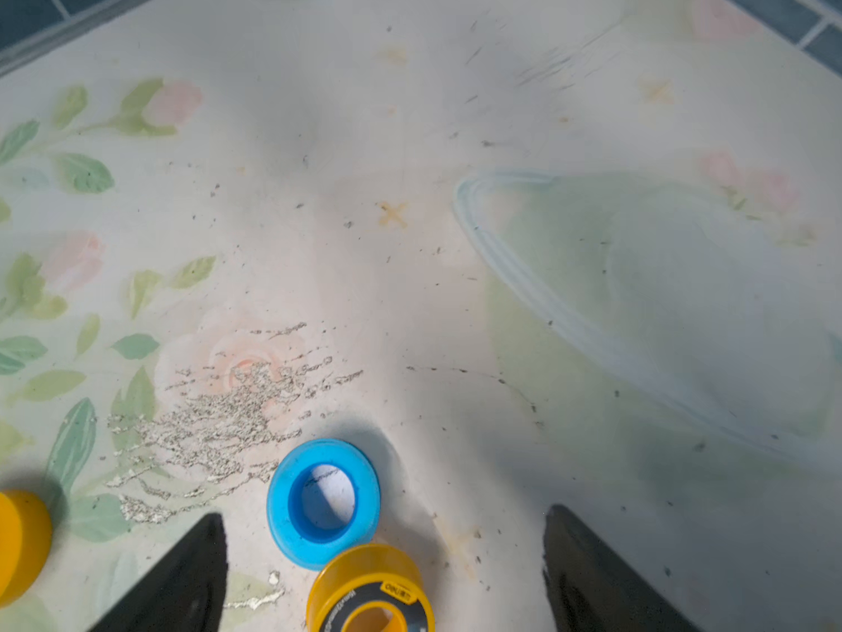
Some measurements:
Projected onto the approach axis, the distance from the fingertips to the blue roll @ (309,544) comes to 5.1cm.
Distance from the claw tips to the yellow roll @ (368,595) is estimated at 9.1cm.
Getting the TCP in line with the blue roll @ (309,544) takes 3.2cm left and 8.5cm down.
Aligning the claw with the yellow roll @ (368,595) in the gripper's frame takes 0.4cm left and 8.6cm down.
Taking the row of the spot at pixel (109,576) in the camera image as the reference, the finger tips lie above it.
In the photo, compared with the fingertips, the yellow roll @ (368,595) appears lower.
